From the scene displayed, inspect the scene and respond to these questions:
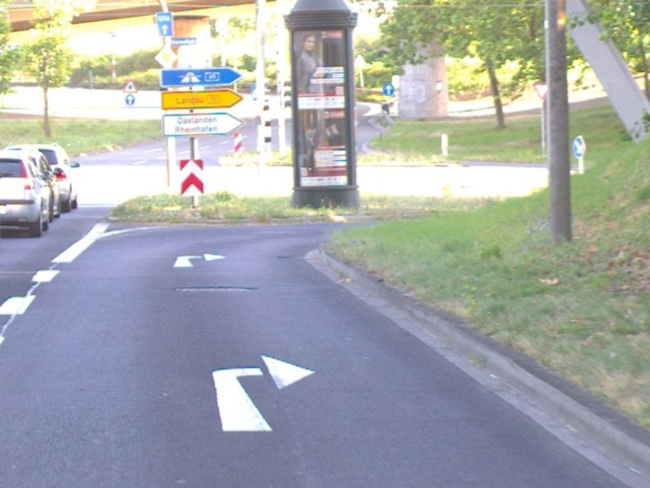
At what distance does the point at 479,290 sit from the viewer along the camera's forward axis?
74.5ft

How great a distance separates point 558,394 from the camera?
15733mm

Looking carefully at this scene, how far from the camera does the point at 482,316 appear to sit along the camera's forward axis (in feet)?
67.8

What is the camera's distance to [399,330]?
21.3 m

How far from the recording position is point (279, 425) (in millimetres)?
14544

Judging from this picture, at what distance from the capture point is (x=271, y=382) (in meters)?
16.9

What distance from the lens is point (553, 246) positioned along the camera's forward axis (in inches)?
1155

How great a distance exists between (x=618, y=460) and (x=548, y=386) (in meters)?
3.07

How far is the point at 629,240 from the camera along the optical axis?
27457 mm

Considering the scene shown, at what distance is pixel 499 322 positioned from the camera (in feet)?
64.2

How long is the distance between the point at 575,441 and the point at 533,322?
5179 millimetres

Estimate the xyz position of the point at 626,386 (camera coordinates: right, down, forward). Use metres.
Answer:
(1.67, 0.79, 14.93)

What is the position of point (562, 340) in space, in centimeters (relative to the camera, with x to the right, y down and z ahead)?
(153, 62, 1745)

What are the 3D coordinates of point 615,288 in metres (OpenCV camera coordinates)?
(2.47, 0.37, 22.94)
